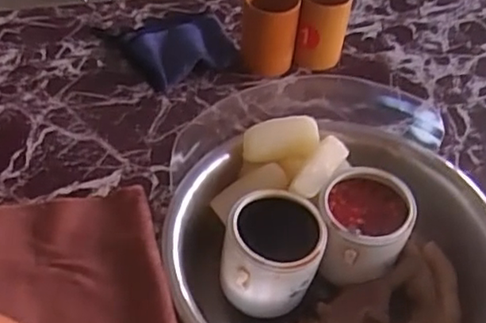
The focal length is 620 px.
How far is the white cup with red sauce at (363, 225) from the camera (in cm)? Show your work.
Endpoints: (362, 166), (362, 283)
Physical size: about 16.0 cm
Apparent size = 283 - 166 = 117 px
Distance from the camera = focal length * physical size / apparent size = 620 * 16.0 / 117 = 84.8 cm
